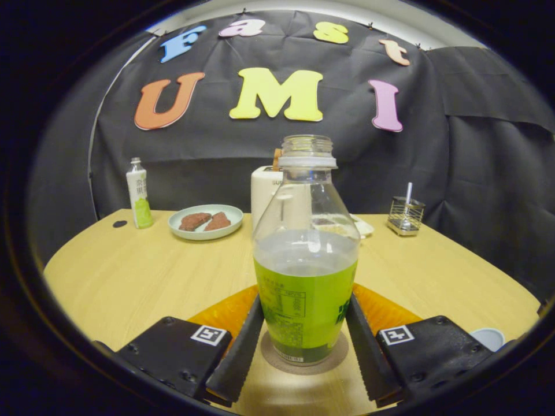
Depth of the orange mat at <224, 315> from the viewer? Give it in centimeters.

About 9.2 cm.

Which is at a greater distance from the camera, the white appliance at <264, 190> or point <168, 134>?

Point <168, 134>.

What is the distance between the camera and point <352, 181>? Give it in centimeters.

About 65.6 cm.

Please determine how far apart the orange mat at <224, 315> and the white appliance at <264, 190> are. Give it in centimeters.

About 28.9 cm.

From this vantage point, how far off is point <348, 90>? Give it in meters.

About 0.559 m.

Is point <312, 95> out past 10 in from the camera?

Yes.

